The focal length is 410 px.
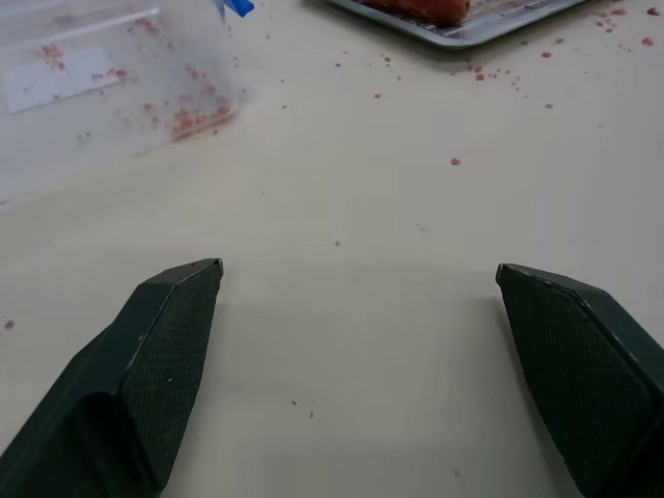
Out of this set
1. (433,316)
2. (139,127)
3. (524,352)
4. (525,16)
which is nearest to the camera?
(524,352)

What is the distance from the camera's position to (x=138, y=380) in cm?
6.1

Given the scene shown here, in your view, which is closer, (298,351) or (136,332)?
(136,332)

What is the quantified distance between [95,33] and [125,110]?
2.8 centimetres

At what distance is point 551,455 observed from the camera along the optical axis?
8.4 cm

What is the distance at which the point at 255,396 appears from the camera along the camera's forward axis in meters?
0.095

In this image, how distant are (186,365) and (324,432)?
33mm

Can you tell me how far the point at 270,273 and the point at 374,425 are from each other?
0.050m

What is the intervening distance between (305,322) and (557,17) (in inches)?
9.18

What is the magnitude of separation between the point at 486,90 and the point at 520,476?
0.158m

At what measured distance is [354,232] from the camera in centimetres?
12.6

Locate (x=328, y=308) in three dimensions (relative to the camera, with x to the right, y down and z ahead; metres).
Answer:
(0.000, 0.015, 0.109)

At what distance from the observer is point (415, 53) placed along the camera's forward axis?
21.0 centimetres

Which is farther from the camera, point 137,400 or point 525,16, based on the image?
point 525,16

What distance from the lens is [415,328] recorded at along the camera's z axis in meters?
0.104

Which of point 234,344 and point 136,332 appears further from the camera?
point 234,344

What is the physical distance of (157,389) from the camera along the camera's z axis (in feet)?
0.220

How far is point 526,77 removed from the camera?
0.187 m

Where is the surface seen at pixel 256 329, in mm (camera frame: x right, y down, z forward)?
(-18, 20, 105)

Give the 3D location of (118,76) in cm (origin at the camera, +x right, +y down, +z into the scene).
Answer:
(-8.0, -6.8, 15.6)

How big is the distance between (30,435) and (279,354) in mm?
55

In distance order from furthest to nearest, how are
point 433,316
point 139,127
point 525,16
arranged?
point 525,16
point 139,127
point 433,316

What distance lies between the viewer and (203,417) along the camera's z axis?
9.2 cm
